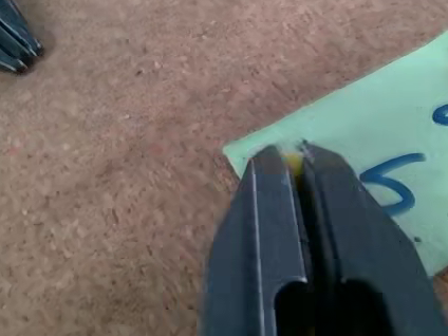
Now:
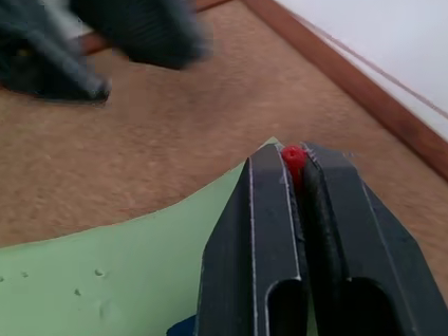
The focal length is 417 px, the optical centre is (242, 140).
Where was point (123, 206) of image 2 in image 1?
[110, 19]
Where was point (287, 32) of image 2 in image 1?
out of view
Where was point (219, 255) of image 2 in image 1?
on the gripper
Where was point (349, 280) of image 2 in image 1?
on the gripper
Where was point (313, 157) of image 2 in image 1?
on the gripper
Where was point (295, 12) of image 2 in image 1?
out of view
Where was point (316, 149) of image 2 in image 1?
on the gripper
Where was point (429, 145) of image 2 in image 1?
out of view
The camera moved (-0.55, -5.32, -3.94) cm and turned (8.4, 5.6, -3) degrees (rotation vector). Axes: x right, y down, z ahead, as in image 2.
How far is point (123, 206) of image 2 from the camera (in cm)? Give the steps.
In image 1: (110, 19)
Lens distortion: small
Corrected for the turn = (110, 19) rotated by (-8.4, -5.6, 3) degrees = (74, 72)
Shift in y = 72 − 206 = -134 px
Pixels from centre = 72 − 140 = -68 px
Depth = (focal length × move down − pixels from centre × move ahead) ÷ shift = (417 × (-5.32) − (-68) × (-3.94)) ÷ (-134) = (-2218.44 − 267.92) ÷ (-134) = -2486.36 ÷ (-134) = 18.6 cm
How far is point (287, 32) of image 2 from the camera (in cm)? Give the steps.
In image 1: out of view, so can't triangulate
Depth ≈ 25.9 cm
